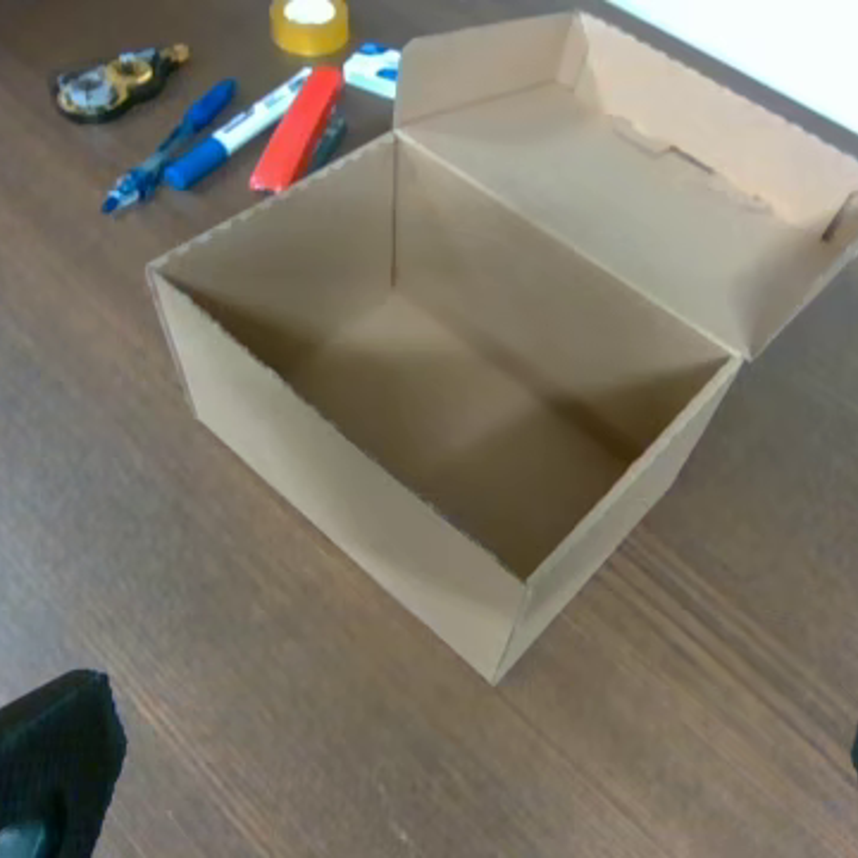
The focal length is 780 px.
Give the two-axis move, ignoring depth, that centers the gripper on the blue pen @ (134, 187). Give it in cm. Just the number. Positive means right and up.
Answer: -21.2, +1.2
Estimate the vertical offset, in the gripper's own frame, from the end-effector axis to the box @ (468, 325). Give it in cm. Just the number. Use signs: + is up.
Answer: -5.0
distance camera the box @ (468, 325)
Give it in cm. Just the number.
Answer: 41.0
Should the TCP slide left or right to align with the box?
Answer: left
